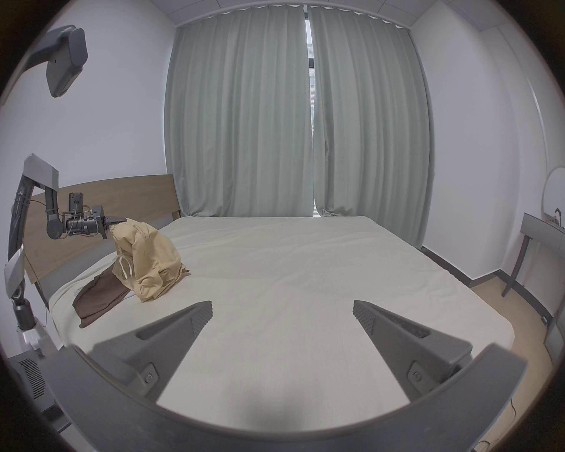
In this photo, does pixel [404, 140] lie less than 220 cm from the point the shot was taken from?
Yes.
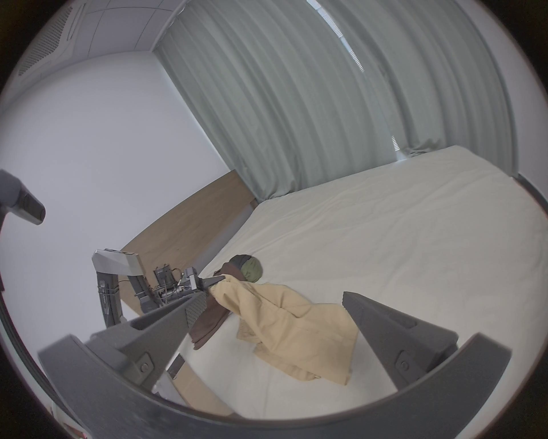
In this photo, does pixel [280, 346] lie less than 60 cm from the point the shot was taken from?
Yes.
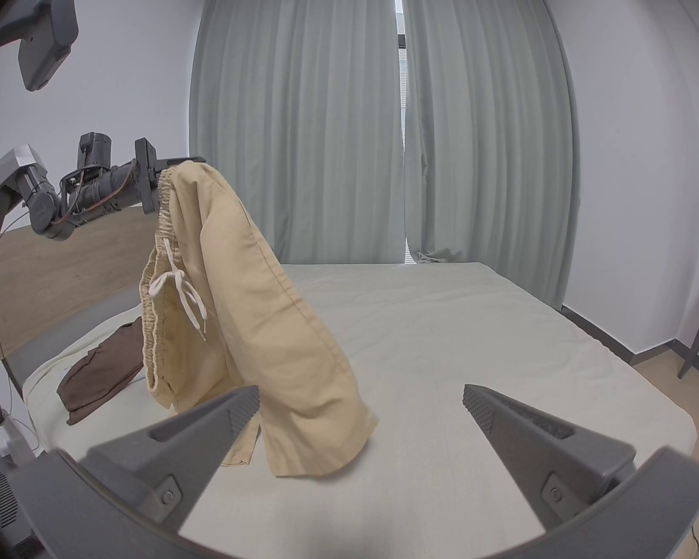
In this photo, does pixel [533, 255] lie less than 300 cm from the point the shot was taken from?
Yes.
